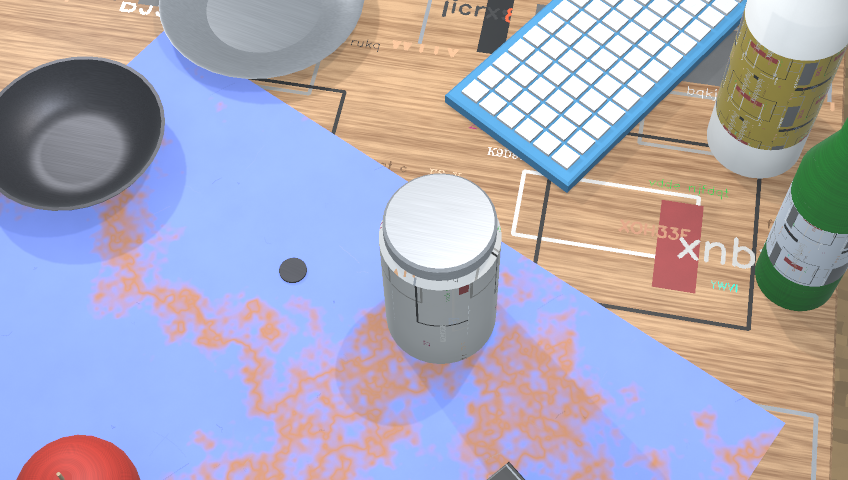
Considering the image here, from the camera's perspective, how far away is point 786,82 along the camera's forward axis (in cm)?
88.2

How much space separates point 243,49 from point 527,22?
0.241 metres

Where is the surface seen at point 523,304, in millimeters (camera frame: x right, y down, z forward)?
(74, 48, 938)

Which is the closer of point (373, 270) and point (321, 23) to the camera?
point (373, 270)

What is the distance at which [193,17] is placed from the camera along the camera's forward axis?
106.8 cm

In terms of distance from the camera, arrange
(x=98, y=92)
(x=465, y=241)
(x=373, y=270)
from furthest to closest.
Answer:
(x=98, y=92)
(x=373, y=270)
(x=465, y=241)

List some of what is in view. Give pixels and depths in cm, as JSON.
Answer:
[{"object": "bowl", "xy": [77, 132], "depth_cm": 101.7}, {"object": "coin", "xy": [292, 270], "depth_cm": 95.3}]

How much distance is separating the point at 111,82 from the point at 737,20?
0.523 m

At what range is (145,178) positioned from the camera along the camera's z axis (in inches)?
39.33

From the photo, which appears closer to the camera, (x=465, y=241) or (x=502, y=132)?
(x=465, y=241)

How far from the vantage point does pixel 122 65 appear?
3.333 feet

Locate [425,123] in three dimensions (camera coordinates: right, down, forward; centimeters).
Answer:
(0.1, -9.5, 102.1)

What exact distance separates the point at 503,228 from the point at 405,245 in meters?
0.185

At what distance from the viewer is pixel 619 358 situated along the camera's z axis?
0.914 meters

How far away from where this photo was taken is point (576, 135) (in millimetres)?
992

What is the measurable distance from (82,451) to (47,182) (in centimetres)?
27.0

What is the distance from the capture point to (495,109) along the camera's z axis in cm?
100.6

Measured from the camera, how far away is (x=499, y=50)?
103.9 centimetres
